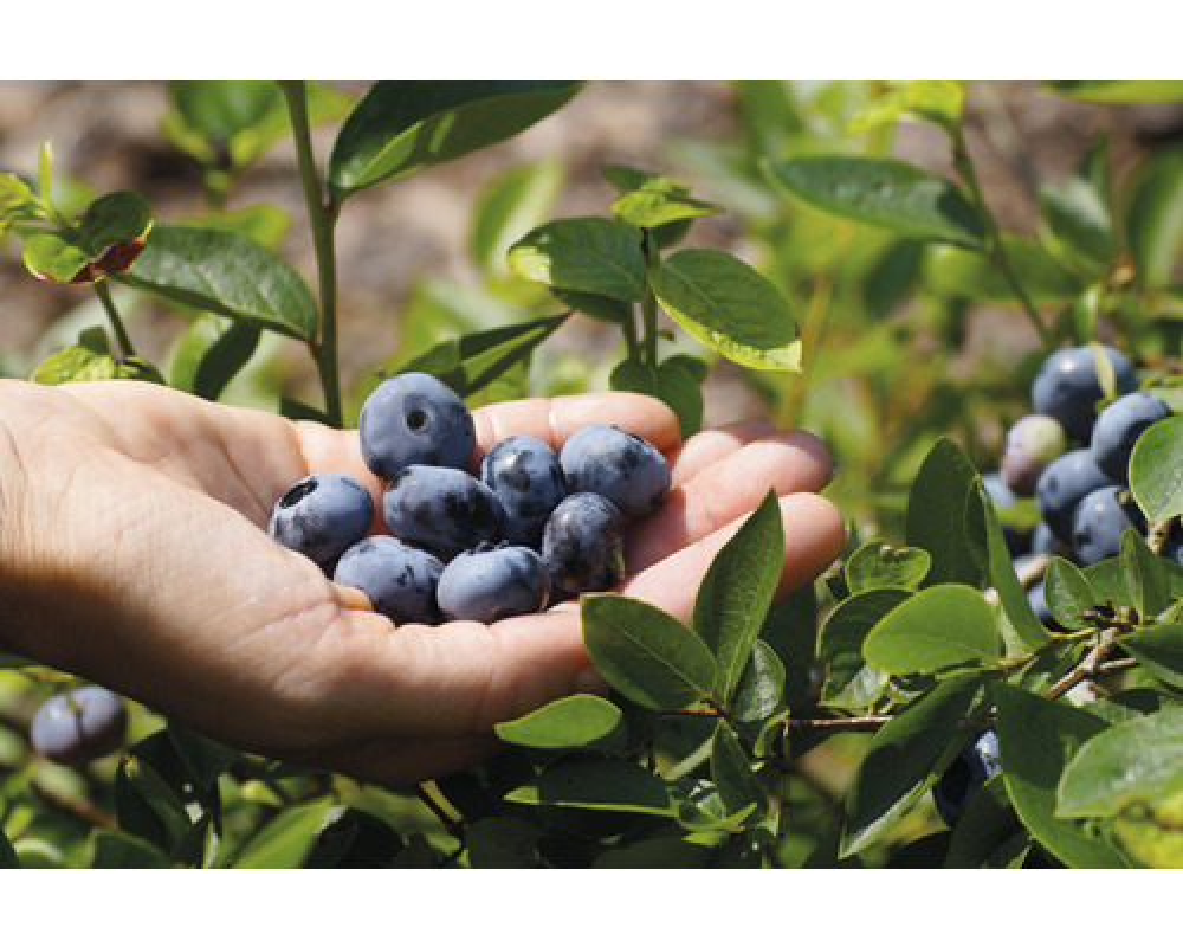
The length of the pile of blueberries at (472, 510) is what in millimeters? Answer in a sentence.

My estimate is 64 millimeters.

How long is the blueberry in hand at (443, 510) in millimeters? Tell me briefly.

Around 21 millimeters long.

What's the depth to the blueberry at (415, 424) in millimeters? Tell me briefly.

Close to 326 millimeters.

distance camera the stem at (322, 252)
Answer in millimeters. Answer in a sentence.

It's 335 millimeters away.

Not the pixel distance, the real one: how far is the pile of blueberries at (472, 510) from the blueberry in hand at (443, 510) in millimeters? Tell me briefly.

Around 5 millimeters.

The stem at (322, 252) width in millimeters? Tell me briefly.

Best guess: 3 millimeters.

